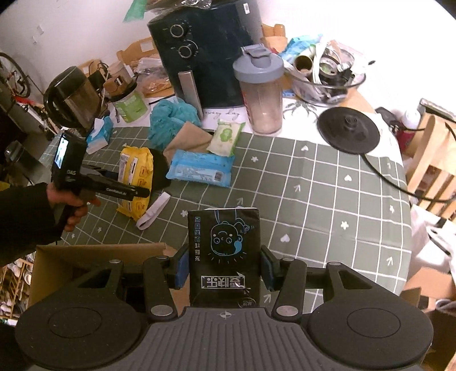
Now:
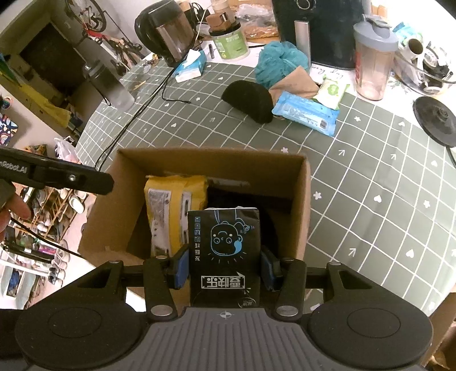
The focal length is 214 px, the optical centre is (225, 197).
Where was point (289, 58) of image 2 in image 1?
[177, 116]
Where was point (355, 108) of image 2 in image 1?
[252, 147]
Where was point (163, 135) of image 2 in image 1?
hidden
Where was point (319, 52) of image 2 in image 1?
[211, 96]
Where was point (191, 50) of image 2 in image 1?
[96, 119]
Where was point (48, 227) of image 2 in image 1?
[11, 307]
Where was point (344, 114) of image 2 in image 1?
[241, 157]
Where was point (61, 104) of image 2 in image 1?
[1, 175]
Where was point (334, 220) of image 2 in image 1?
hidden
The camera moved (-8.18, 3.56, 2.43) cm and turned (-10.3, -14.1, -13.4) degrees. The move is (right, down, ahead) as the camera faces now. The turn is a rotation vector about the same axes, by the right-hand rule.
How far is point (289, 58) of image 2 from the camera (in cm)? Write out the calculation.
Same point in image 1: (177, 116)
Lens distortion: too large to triangulate
Depth ≈ 35.0 cm
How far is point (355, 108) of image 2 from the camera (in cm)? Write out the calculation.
Same point in image 1: (252, 147)
Lens distortion: too large to triangulate
Depth ≈ 34.8 cm
